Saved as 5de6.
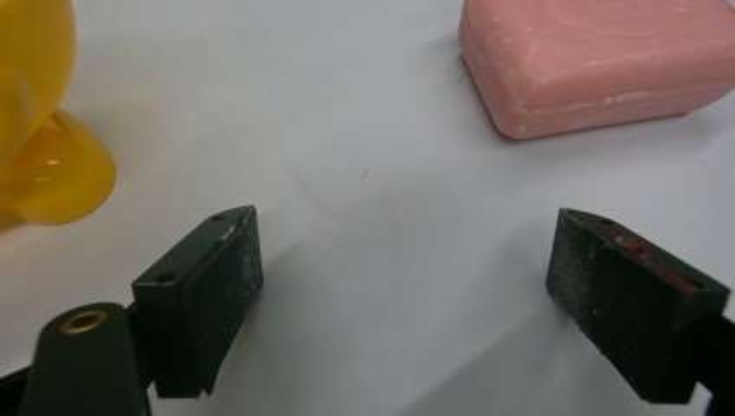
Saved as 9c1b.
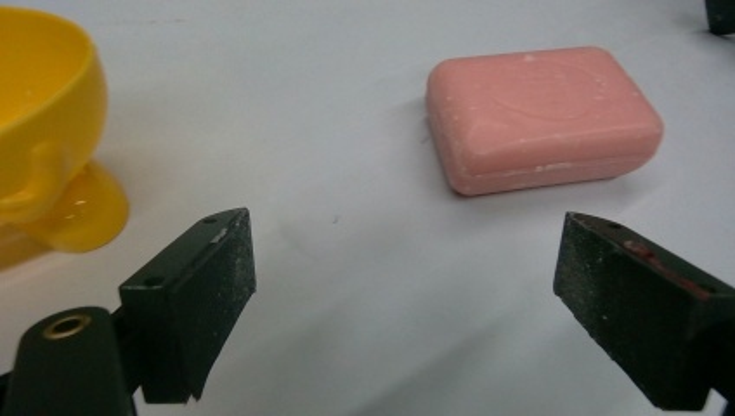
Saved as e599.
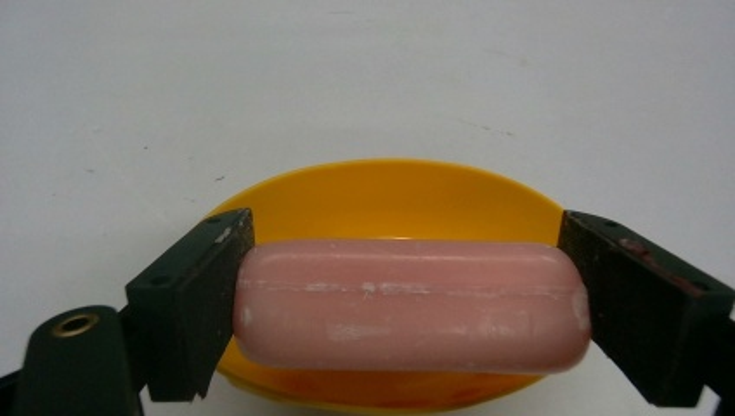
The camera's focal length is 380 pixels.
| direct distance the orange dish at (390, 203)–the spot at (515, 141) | 12.0 cm |
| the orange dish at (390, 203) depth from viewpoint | 13.0 cm |
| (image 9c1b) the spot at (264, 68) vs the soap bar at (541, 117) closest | the soap bar at (541, 117) |
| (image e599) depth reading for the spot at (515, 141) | 21.5 cm |
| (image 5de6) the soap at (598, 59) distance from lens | 10.5 cm |
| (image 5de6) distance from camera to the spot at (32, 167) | 9.8 cm |
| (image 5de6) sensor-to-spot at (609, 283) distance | 7.1 cm |
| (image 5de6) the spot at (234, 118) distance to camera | 13.0 cm |
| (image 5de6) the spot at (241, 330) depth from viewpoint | 9.6 cm |
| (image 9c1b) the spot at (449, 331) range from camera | 12.1 cm |
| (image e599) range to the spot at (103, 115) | 20.1 cm |
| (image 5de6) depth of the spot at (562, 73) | 10.4 cm |
